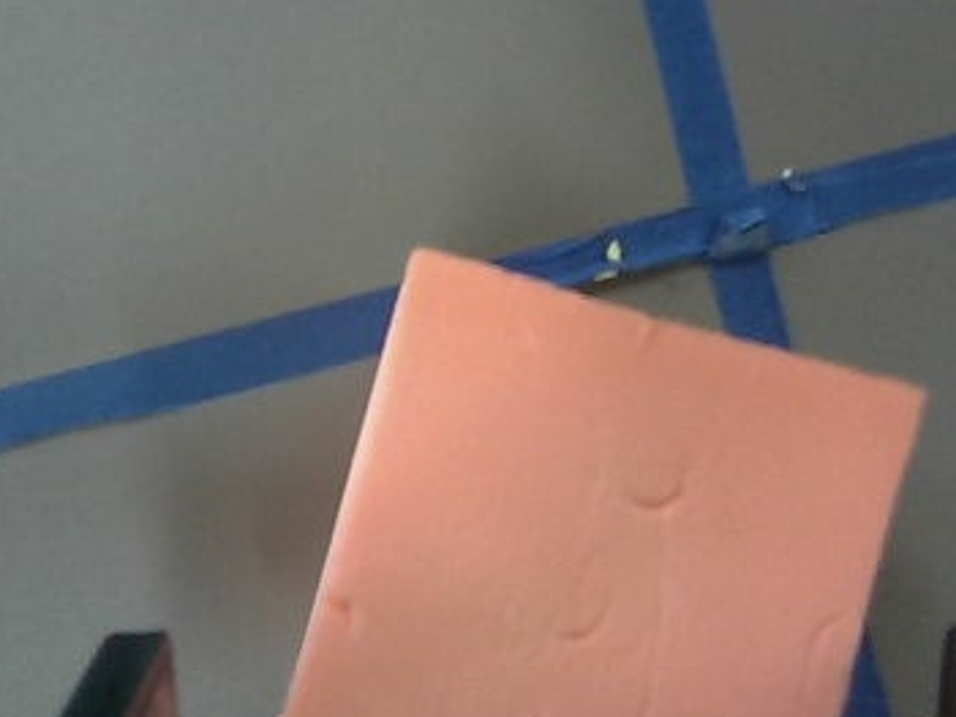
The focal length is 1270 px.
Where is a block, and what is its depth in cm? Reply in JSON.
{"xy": [589, 617], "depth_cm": 13.8}
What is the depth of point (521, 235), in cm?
20.4
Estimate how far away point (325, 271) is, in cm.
20.2
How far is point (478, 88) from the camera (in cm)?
20.5
